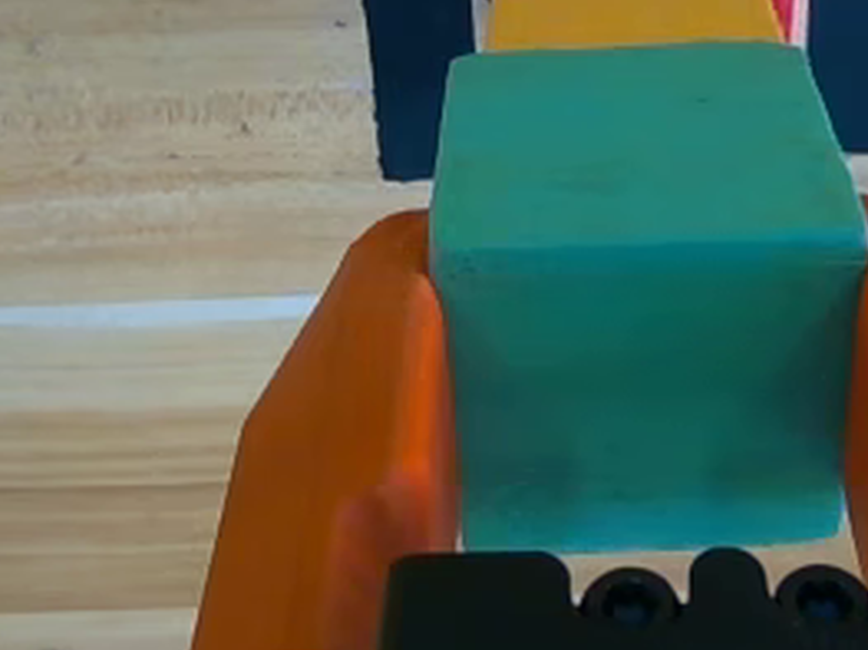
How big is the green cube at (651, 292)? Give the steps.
Physical size ≈ 5.4 cm
Opposite edges: (639, 47), (665, 548)
Size in the image = √((665 − 639)² + (548 − 47)²) = 502 px
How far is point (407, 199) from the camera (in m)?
0.260
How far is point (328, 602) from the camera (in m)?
0.089
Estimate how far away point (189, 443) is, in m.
0.292
